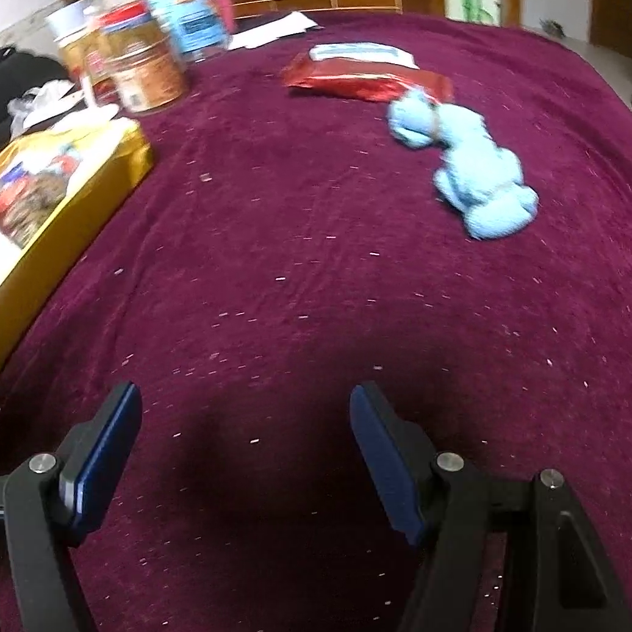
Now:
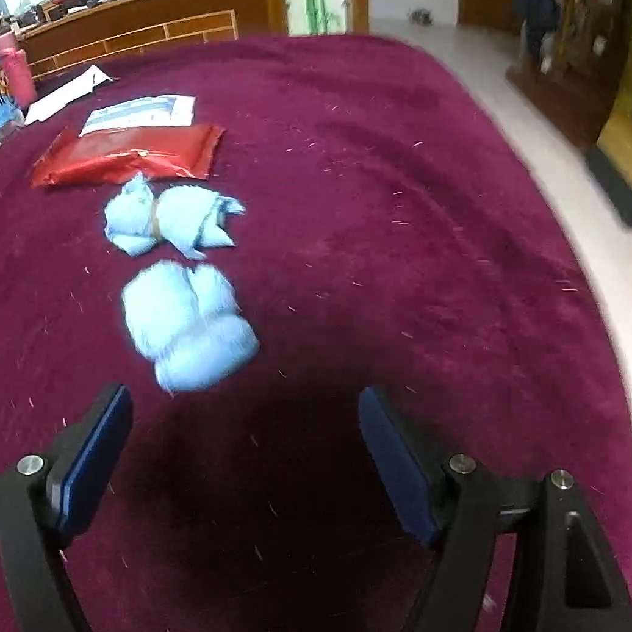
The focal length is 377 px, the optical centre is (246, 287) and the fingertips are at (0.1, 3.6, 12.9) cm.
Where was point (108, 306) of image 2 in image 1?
[398, 178]
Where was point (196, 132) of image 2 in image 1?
[432, 75]
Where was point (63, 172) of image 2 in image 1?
[318, 79]
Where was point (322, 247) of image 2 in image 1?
[548, 174]
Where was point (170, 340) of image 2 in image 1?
[492, 189]
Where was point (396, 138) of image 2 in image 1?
[581, 117]
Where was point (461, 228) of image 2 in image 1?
out of view
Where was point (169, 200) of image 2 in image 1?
[445, 111]
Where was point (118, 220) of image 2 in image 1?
[404, 115]
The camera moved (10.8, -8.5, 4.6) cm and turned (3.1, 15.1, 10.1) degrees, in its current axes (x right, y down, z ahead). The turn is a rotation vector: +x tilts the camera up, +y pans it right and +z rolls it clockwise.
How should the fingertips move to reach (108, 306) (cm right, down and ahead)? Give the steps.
In image 1: (398, 178)
Lens distortion: too large to triangulate
Estimated depth ≈ 21.6 cm
Right of the camera ≈ -8.3 cm
Down from the camera ≈ 1.2 cm
Offset = (right, down, depth) - fingertips = (-8.3, 1.2, 21.6) - (0.1, 3.6, 12.9) = (-8.4, -2.4, 8.7) cm
Would closing now pinch that exact spot? no
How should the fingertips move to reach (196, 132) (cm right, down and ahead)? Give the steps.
In image 1: (432, 75)
Lens distortion: too large to triangulate
Estimated depth ≈ 30.7 cm
Right of the camera ≈ -4.4 cm
Down from the camera ≈ -13.5 cm
Offset = (right, down, depth) - fingertips = (-4.4, -13.5, 30.7) - (0.1, 3.6, 12.9) = (-4.5, -17.1, 17.8) cm
Would closing now pinch that exact spot? no
